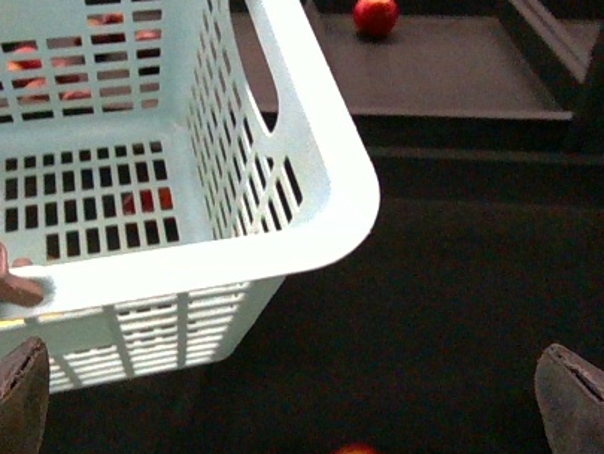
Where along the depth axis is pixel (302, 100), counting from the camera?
23.9 cm
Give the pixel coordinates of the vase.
Not visible
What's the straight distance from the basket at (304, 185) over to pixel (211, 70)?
15.3 cm
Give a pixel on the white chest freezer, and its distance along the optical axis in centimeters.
Not found
